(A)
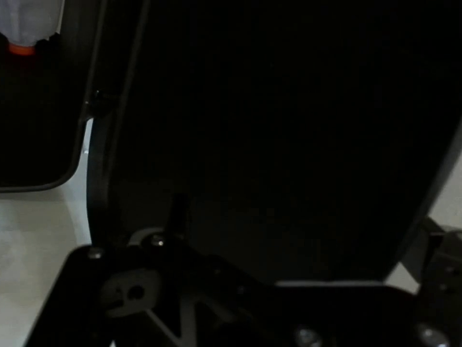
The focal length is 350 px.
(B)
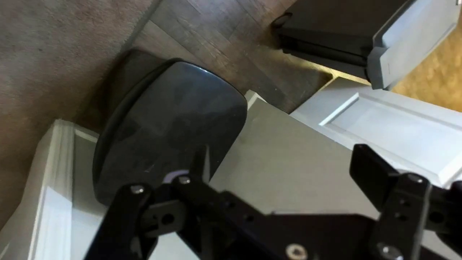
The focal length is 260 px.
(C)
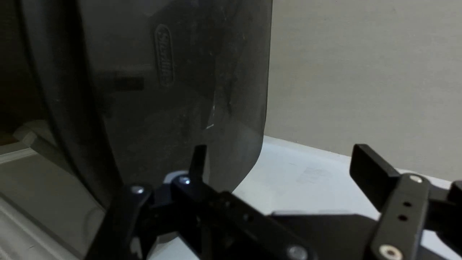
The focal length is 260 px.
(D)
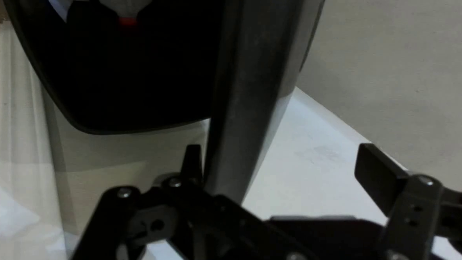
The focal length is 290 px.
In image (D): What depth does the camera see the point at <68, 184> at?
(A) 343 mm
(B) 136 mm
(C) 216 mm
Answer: A
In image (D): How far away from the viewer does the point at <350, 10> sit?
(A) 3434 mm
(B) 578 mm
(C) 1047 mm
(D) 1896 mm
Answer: B
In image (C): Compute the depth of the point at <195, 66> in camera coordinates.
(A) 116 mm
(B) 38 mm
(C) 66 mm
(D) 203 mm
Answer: D
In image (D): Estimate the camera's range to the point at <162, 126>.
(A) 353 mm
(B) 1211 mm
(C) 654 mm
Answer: A
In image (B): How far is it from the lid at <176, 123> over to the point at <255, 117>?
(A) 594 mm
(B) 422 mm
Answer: A
